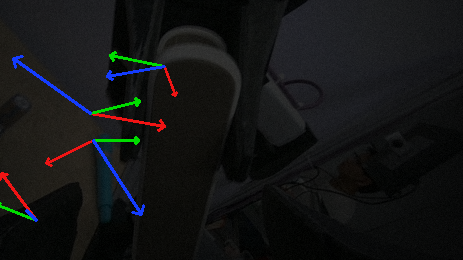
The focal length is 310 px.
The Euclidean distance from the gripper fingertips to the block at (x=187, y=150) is 2 inches.
